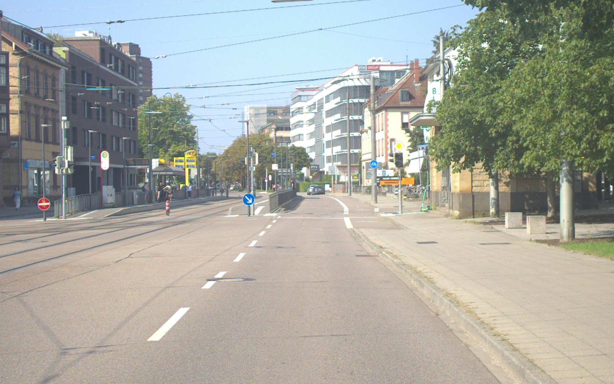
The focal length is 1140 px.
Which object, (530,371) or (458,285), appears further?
(458,285)

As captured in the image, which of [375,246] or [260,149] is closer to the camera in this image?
[375,246]

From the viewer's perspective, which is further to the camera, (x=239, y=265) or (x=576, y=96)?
(x=576, y=96)

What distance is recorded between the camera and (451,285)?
52.6 ft

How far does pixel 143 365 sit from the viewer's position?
9.52 metres

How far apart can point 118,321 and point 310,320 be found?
2146 millimetres

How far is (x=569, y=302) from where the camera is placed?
42.9ft

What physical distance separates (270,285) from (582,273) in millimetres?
4707

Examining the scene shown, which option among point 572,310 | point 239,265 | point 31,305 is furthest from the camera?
point 239,265

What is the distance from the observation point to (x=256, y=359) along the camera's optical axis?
994 cm

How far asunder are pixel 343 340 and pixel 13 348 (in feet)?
10.4

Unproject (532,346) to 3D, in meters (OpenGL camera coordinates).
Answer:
(1.94, -1.32, -9.81)

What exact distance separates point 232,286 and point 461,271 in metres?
4.03

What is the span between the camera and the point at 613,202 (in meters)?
48.0

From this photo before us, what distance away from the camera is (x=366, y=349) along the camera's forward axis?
34.4ft

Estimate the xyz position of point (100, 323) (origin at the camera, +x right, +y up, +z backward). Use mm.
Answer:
(-2275, -1444, -12551)

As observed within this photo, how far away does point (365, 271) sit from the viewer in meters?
20.5

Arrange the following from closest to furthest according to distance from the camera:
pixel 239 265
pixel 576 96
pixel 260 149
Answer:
pixel 239 265 → pixel 576 96 → pixel 260 149

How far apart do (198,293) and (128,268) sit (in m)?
5.82

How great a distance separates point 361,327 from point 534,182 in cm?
3441

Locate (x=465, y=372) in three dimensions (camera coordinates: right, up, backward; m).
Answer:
(1.29, -1.46, -9.28)

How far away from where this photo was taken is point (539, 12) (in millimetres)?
15407

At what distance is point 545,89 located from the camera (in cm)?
2702
